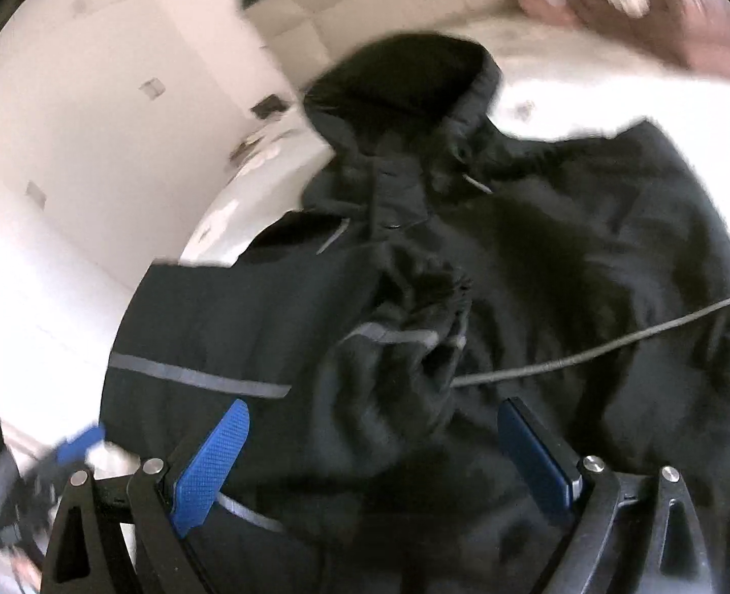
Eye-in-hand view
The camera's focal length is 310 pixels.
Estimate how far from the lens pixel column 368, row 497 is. 13.1 cm.
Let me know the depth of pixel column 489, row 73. 24.9 cm.
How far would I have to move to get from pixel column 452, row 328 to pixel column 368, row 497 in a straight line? 9.3 cm.
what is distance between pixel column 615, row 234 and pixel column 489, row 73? 24.1 cm.
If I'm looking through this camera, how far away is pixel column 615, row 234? 11.9 cm.
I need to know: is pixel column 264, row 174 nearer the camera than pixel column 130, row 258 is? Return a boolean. True
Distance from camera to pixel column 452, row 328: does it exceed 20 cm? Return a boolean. False
